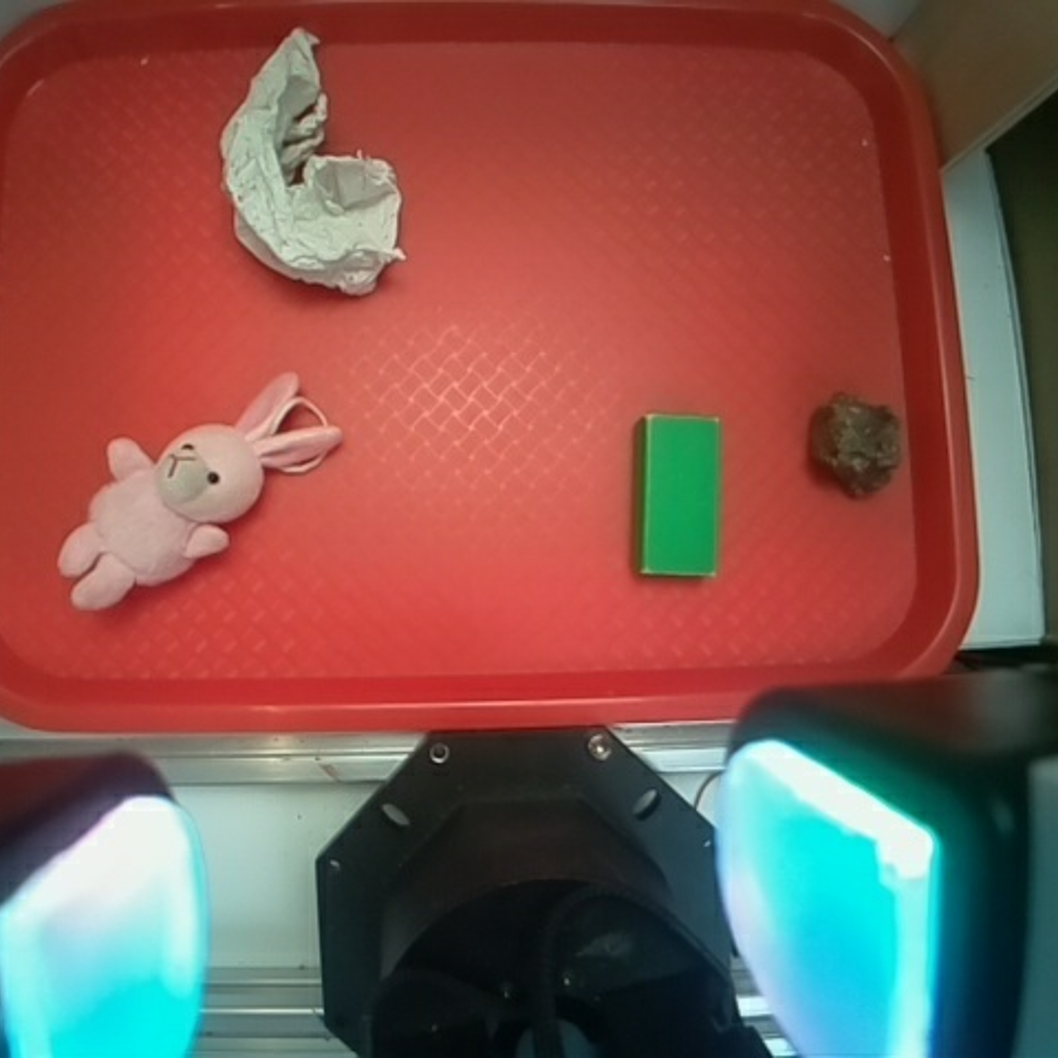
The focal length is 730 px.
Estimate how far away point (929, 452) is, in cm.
29.4
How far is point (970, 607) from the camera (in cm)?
28.2
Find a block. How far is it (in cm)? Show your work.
Location: (679, 492)
Endpoints: (674, 576), (681, 415)
Apparent size = √((681 - 674)² + (576 - 415)²) = 161 px
Real size ≈ 6.2 cm
Depth = focal length × real size / apparent size = 730 × 6.2 / 161 = 28.1 cm
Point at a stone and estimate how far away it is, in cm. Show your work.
Location: (858, 446)
Endpoints: (822, 405), (892, 475)
Apparent size = √((892 - 822)² + (475 - 405)²) = 99 px
Real size ≈ 3.9 cm
Depth = focal length × real size / apparent size = 730 × 3.9 / 99 = 28.8 cm
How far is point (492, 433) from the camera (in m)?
0.292
